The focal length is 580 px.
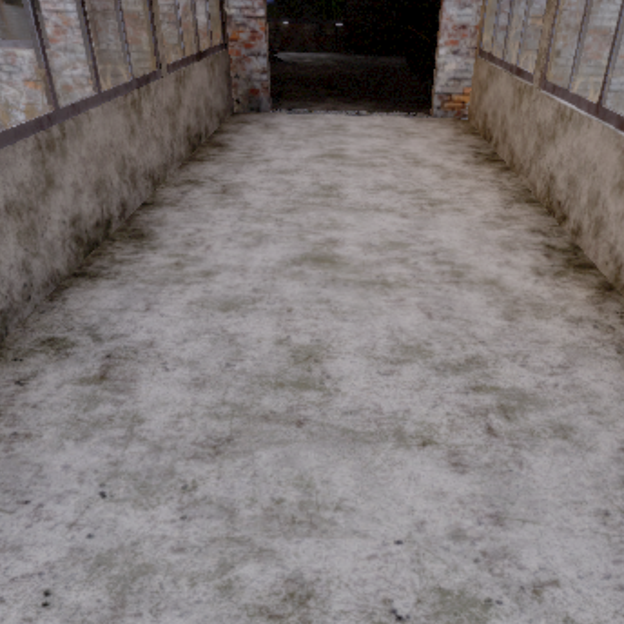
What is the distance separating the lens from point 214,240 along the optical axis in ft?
14.3

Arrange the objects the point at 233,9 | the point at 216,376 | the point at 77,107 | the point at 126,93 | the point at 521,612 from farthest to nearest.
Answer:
the point at 233,9 > the point at 126,93 > the point at 77,107 > the point at 216,376 > the point at 521,612

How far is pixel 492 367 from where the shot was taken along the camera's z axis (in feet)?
9.14

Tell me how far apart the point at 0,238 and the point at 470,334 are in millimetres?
2442

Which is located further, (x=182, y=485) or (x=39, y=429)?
(x=39, y=429)

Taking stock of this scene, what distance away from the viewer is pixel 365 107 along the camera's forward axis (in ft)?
31.6

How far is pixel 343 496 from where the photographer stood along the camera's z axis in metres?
2.01

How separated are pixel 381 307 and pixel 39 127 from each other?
7.07 ft

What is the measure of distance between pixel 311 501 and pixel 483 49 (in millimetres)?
7882

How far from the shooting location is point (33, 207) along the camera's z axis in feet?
11.3

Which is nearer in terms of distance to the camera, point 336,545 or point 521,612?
point 521,612

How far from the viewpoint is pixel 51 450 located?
89.8 inches

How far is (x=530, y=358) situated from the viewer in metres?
2.86

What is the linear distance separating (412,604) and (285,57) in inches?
670

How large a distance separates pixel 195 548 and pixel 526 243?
3424 mm

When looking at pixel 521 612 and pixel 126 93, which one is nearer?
pixel 521 612

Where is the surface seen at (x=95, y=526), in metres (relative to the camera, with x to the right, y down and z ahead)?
(-0.72, 0.73, 1.92)

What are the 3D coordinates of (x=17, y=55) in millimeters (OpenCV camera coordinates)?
(-4061, -3466, 9117)

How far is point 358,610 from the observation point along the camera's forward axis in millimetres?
1588

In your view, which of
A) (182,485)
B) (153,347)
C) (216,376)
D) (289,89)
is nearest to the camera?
(182,485)

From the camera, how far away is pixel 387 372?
2753 mm

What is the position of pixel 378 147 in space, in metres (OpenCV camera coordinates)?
(0.81, -1.86, 7.16)

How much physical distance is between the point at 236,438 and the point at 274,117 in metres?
7.28
